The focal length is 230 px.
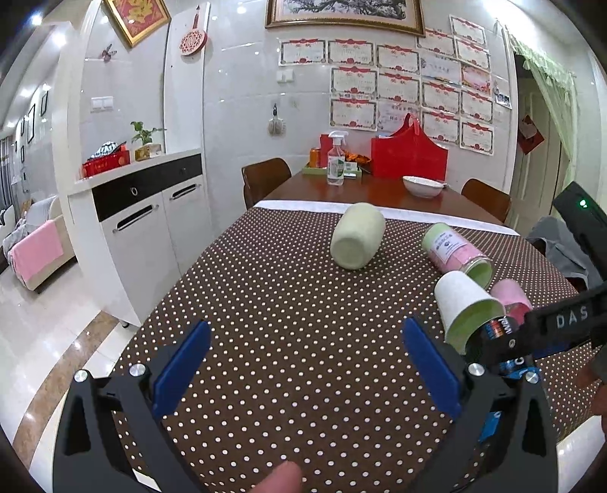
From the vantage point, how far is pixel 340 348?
8.37 inches

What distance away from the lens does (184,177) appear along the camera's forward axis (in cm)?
121.4

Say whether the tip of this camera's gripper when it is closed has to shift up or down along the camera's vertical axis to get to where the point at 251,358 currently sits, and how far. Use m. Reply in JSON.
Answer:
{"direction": "down", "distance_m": 0.063}

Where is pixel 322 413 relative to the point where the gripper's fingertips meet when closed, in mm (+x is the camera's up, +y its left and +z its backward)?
(-91, -13, -20)

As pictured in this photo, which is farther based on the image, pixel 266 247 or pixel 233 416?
pixel 266 247

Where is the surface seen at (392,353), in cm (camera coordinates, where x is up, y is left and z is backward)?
(-10.0, -8.6, -20.4)

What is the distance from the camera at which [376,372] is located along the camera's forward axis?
18.5 cm

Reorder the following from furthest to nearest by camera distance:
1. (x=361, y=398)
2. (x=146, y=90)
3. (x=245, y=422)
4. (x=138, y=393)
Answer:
(x=146, y=90)
(x=361, y=398)
(x=245, y=422)
(x=138, y=393)

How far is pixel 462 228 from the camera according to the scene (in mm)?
510

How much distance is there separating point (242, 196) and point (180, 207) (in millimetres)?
437

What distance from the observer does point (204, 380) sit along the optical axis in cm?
17.0

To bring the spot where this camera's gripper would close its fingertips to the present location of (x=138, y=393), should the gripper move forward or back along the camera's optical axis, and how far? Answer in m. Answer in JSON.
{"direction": "back", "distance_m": 0.081}

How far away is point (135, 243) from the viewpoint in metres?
0.884

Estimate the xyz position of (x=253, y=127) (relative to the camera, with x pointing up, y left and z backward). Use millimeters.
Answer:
(774, 320, -1275)

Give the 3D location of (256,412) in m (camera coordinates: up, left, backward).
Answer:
(-0.125, 0.038, -0.149)

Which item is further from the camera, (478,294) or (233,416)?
(478,294)

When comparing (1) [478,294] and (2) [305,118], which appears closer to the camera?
(1) [478,294]

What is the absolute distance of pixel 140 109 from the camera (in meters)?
1.032

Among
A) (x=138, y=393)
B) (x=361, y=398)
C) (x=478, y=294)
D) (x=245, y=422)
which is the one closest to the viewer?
(x=138, y=393)

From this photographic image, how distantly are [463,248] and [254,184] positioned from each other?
725 millimetres

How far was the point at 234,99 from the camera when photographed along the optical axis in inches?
47.11

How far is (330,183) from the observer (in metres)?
0.873

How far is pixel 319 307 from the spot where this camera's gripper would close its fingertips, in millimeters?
139

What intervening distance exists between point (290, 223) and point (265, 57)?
50.48 inches

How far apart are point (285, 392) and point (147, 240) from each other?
1115 millimetres

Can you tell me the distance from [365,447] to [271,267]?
0.869 feet

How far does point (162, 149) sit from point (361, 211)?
1668 millimetres
